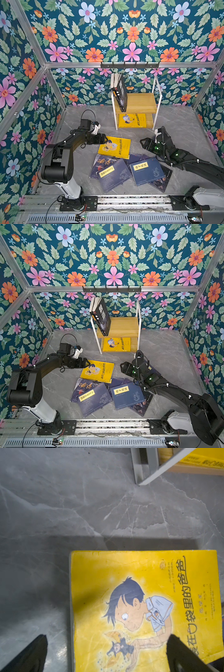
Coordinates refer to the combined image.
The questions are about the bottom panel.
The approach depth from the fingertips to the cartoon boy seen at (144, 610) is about 5.3 cm.
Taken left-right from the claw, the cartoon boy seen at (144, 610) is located 4.2 cm to the right.
